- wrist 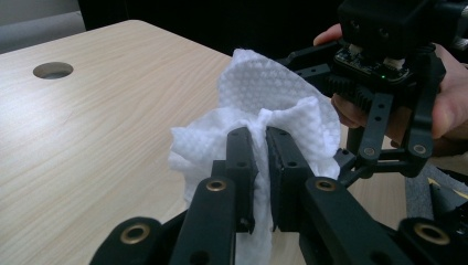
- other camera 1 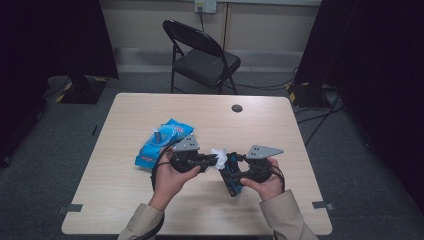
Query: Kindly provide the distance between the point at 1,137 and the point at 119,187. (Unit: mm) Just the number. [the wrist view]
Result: 146
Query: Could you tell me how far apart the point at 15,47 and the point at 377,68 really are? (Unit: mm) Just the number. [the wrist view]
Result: 1763
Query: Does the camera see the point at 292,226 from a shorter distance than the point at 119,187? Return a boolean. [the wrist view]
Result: True
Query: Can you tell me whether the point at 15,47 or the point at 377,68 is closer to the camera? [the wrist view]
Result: point at 377,68
